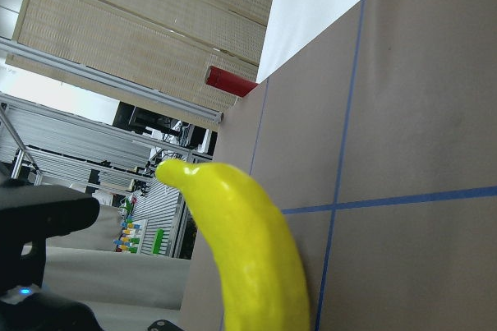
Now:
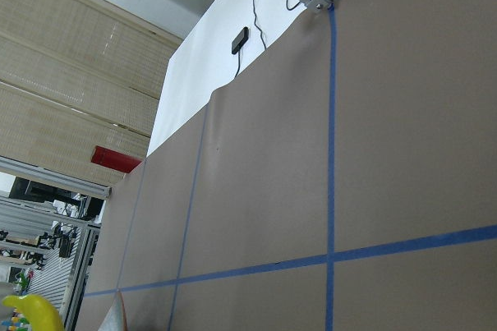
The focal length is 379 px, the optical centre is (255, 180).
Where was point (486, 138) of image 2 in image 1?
out of view
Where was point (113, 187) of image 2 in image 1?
[225, 113]
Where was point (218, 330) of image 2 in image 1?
[414, 264]
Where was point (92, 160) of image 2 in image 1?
[207, 82]
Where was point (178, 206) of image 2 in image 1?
[327, 124]
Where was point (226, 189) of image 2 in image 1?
[411, 96]
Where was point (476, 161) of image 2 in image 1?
out of view
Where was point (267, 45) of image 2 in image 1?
out of view
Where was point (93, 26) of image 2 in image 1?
out of view
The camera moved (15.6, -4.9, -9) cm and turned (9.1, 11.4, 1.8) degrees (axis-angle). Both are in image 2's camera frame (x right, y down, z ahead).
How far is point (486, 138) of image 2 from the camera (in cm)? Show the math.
In image 1: out of view, so can't triangulate
Depth ≈ 30.5 cm
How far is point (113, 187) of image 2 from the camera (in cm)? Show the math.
In image 1: (225, 113)
Lens distortion: small
Corrected for the turn = (225, 113) rotated by (-9.1, -11.4, -1.8) degrees = (147, 175)
Disparity in x = 147 - 113 = 34 px
Pixels from centre = 147 - 255 = -108 px
Depth = (focal length × move right - pixels from centre × move ahead) / disparity = (379 × 15.6 - (-108) × (-9)) / 34 = (5912.4 - 972) / 34 = 4940.4 / 34 = 145.3 cm
